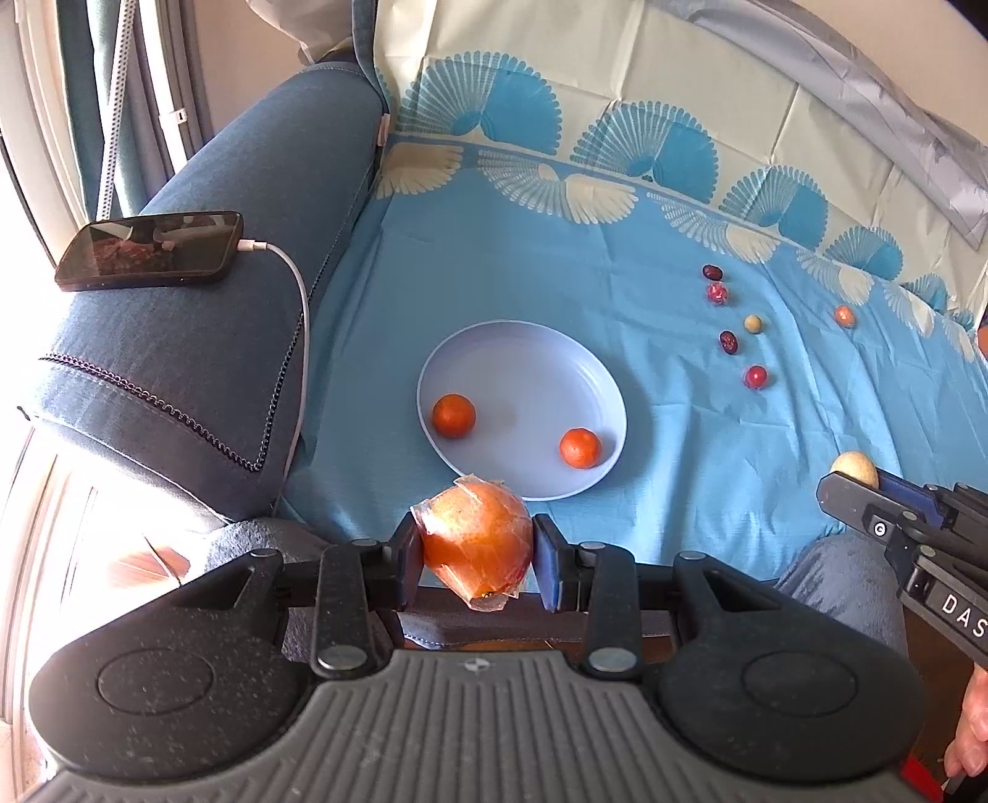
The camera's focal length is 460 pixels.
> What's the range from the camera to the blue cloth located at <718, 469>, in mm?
The blue cloth located at <718, 469> sits about 430 mm away.
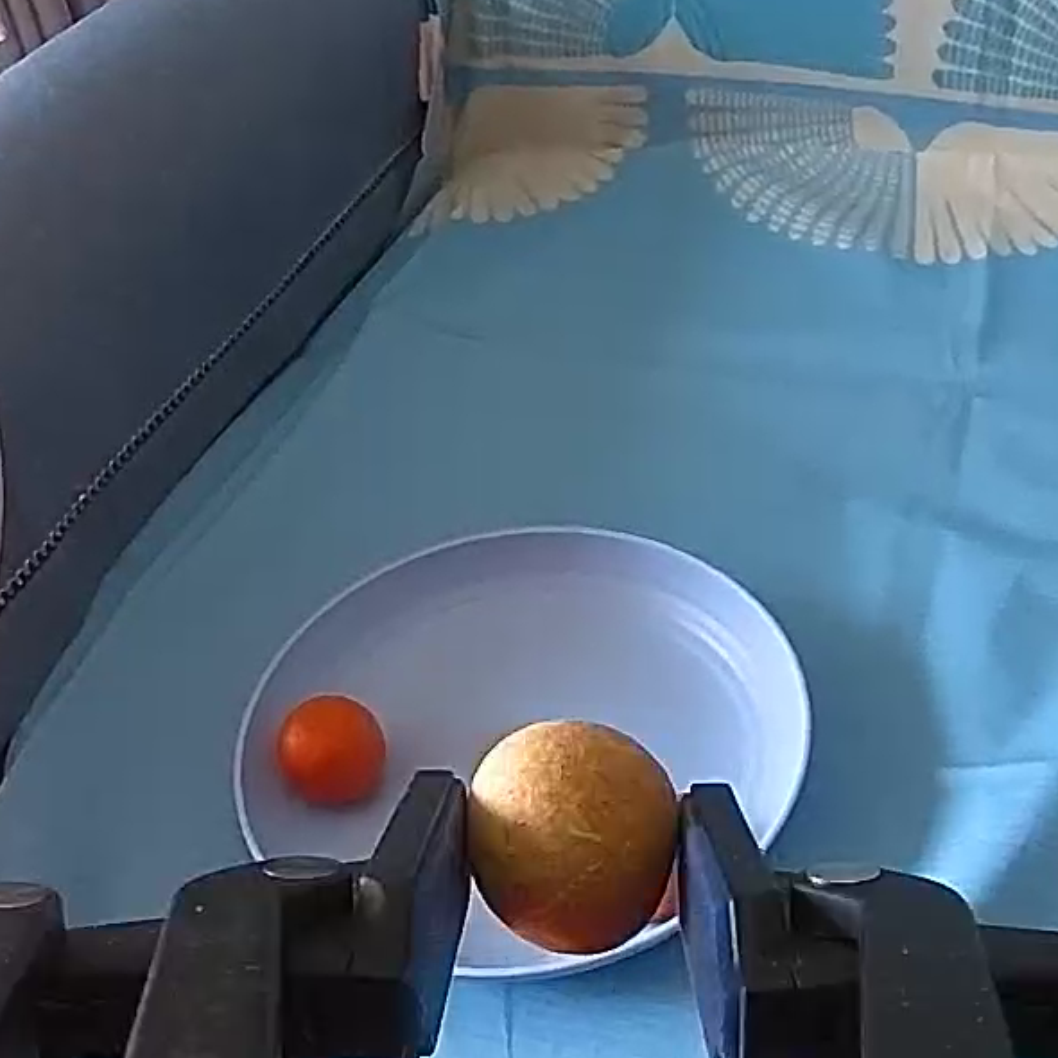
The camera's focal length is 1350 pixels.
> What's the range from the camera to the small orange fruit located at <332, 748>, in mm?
The small orange fruit located at <332, 748> sits about 446 mm away.
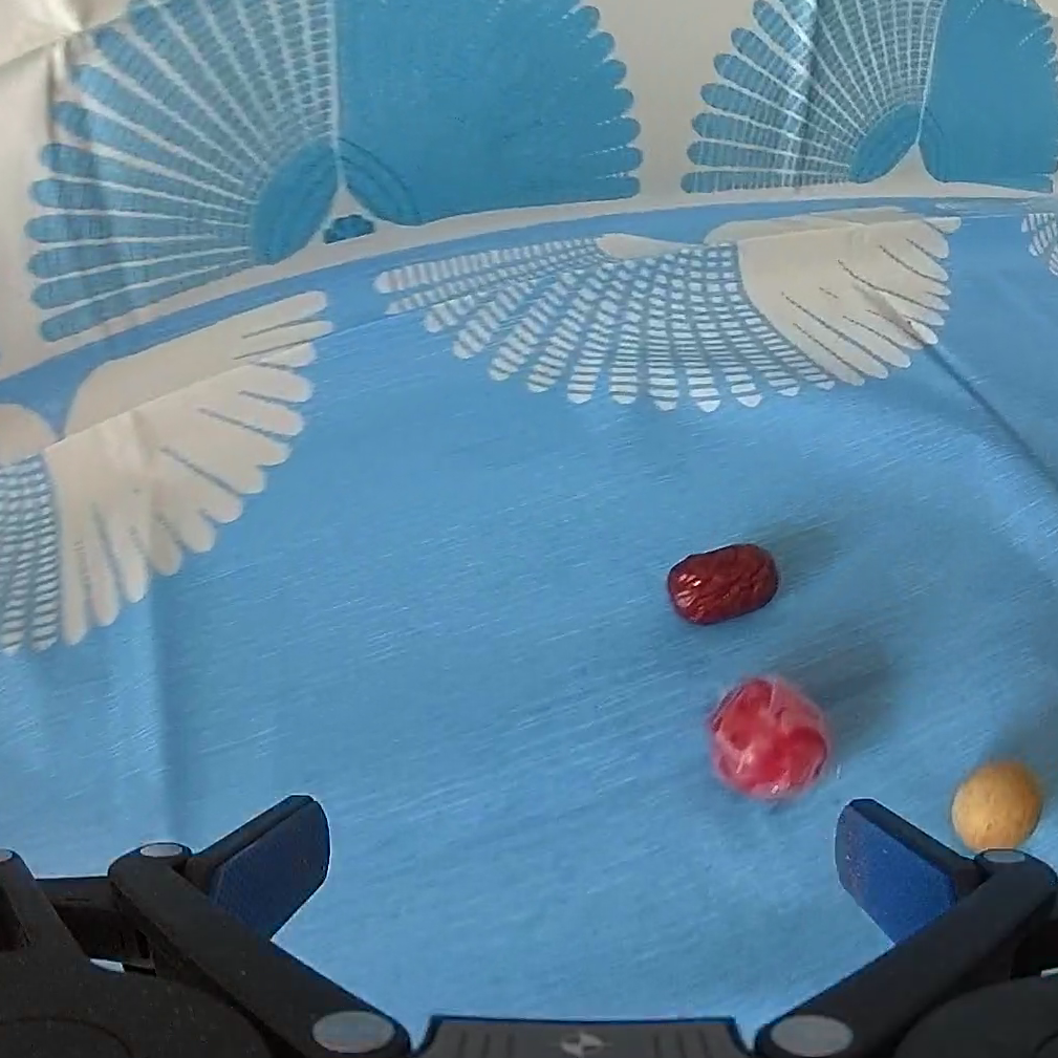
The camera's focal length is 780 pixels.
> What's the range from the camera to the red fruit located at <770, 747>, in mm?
The red fruit located at <770, 747> sits about 184 mm away.
